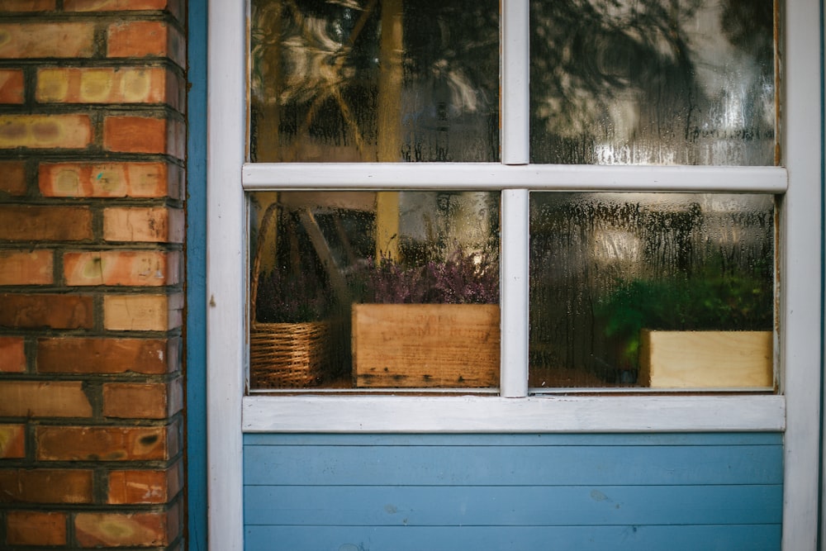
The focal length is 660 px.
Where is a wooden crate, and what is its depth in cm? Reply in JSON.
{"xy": [425, 345], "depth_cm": 122.4}
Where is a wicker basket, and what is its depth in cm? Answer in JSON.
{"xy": [284, 340], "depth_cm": 122.0}
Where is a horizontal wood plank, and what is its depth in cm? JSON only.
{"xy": [516, 466], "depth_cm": 118.9}
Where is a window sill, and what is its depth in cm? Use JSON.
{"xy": [510, 415], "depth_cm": 118.1}
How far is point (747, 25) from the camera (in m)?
1.255
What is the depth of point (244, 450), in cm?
118.4
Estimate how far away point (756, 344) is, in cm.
123.3
